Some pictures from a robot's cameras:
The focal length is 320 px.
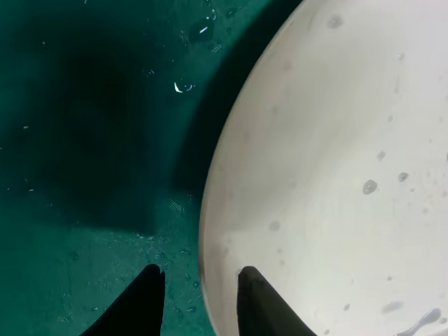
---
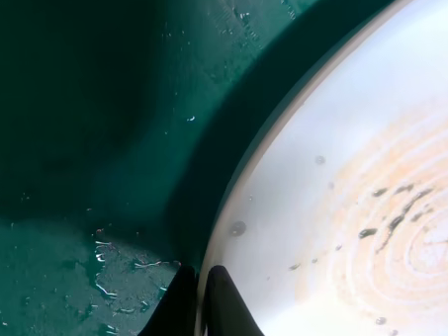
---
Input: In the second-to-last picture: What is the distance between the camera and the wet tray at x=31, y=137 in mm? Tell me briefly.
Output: About 90 millimetres from the camera.
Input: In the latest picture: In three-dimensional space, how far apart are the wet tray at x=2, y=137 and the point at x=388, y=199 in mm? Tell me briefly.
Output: roughly 107 millimetres
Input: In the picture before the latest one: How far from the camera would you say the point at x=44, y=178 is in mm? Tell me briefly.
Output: Approximately 94 millimetres.
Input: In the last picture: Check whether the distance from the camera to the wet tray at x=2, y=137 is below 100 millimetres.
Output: yes
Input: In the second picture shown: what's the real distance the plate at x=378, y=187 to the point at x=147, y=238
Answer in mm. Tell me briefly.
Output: approx 69 millimetres
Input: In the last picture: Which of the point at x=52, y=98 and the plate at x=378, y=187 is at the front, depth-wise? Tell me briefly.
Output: the point at x=52, y=98
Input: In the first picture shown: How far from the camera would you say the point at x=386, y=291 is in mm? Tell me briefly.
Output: It's about 142 millimetres away.
